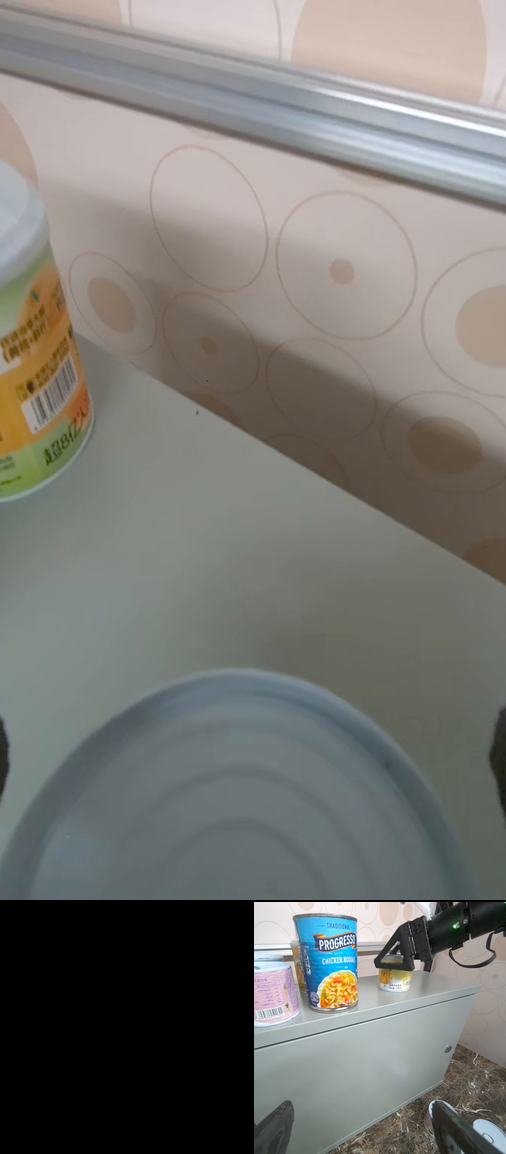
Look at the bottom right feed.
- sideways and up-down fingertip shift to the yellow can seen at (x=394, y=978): Right 7 cm, up 4 cm.
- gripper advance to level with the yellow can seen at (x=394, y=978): 23 cm.
